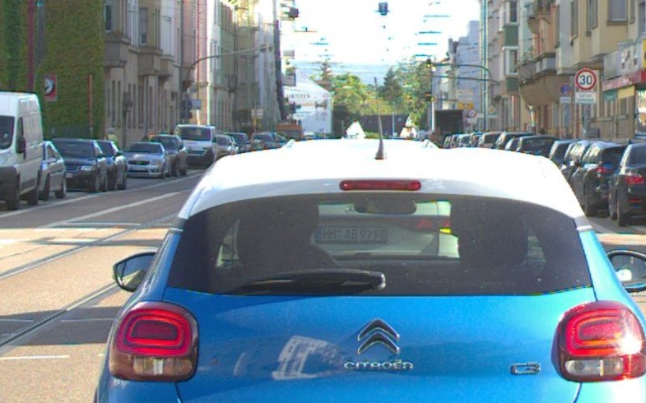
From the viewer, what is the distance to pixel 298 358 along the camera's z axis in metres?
7.79

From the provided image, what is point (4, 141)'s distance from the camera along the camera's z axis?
2330 inches

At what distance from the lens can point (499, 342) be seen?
25.5ft

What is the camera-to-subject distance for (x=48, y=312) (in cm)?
2339

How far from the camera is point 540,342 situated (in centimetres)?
778

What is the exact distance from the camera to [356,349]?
25.6ft

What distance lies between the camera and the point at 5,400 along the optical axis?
16354 mm

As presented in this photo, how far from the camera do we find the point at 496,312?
7807 mm
